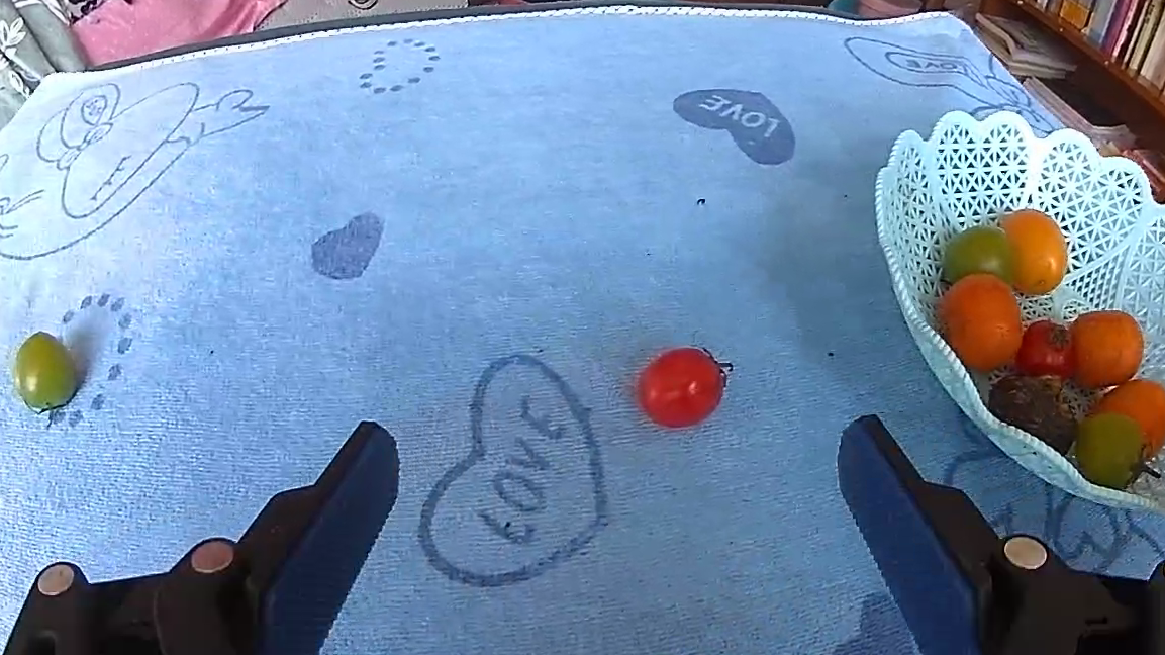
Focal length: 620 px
1. Splitting the photo down the middle, which half would be wrong to throw away if the part of the pale mint lattice basket near (1143, 257) is needed, left or right?
Right.
2. Which way should the camera turn, right or left, for the pale mint lattice basket near (1143, 257) to still be visible after whatever is at the centre of the current view has left the frame?
Right.
